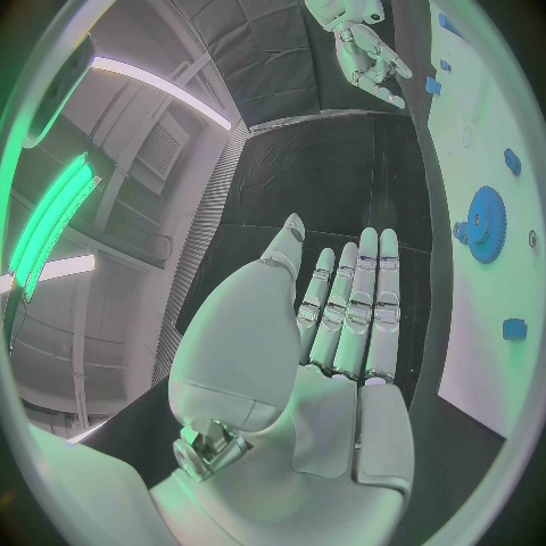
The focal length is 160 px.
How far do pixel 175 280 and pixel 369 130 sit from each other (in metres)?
1.937

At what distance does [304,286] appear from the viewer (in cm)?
70.7

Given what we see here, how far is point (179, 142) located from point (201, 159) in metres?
0.411

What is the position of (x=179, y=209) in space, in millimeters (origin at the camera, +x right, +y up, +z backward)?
(-1176, 645, -1609)

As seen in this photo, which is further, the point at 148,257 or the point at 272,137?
the point at 148,257

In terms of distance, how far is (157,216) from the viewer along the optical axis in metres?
1.555

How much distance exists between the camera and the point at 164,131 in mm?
1312

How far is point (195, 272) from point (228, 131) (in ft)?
4.967

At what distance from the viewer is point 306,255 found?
2.440 feet

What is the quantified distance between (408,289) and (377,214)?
0.304 meters

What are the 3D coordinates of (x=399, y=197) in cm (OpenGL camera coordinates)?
(58.7, 29.4, -54.5)

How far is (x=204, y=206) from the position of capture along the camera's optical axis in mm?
1413

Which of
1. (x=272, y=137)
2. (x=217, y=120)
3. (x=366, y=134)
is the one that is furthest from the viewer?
(x=217, y=120)

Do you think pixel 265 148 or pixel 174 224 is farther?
pixel 174 224

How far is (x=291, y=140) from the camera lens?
0.961 m

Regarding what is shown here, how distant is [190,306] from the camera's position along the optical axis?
3.532 ft

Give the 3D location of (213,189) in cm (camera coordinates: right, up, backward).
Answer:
(-62.3, 69.7, -139.0)

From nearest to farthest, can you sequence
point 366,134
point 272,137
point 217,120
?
point 366,134 → point 272,137 → point 217,120

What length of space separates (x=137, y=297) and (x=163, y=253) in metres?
0.539

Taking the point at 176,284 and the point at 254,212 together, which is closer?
the point at 254,212

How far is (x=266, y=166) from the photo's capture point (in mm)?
1024

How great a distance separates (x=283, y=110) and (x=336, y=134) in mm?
491

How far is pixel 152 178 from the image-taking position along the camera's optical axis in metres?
1.429
